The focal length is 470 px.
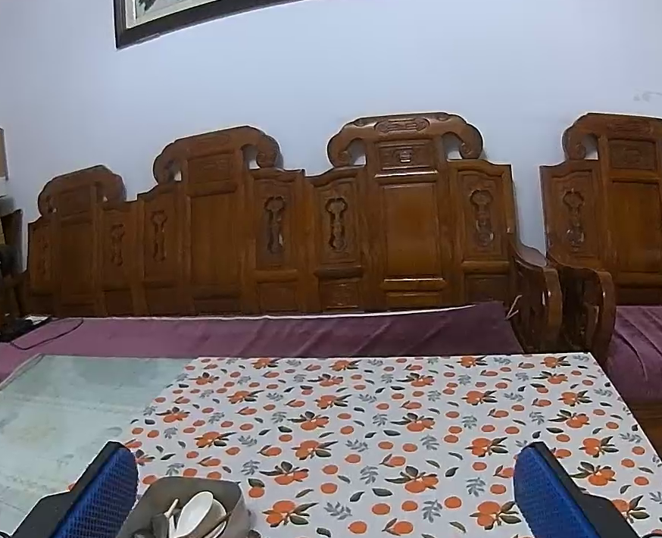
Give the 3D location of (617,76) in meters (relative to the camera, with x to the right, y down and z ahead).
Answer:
(1.008, -0.710, 1.331)

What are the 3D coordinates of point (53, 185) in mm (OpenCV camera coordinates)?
(-1285, -422, 1880)

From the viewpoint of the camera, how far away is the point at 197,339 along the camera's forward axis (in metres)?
1.432

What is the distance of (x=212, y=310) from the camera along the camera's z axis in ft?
5.560

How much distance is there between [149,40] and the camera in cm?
167.3

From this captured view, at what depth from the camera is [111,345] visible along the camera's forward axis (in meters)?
1.455

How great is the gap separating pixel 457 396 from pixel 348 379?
0.209 meters

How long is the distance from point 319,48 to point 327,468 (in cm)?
143.8

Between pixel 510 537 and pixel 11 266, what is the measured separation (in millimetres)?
2121

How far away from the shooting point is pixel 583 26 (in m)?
1.321

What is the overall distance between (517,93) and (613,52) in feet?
1.399

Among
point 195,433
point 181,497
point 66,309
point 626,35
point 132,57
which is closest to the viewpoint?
point 181,497

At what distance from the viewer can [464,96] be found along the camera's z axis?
148.3 cm

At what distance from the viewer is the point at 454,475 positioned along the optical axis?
545mm

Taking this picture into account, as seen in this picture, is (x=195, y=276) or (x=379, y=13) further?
(x=195, y=276)

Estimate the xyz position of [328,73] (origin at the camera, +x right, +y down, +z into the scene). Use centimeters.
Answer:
(-0.8, -69.9, 156.8)

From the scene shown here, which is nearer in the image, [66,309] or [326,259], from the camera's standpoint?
[326,259]

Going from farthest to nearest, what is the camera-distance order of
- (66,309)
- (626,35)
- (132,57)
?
(66,309) > (132,57) > (626,35)

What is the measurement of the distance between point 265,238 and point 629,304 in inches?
51.30

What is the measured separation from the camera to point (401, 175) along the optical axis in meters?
1.547

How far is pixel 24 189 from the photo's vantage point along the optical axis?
1.967 metres

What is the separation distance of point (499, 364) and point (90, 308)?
5.561ft

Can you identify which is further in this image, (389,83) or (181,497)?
(389,83)
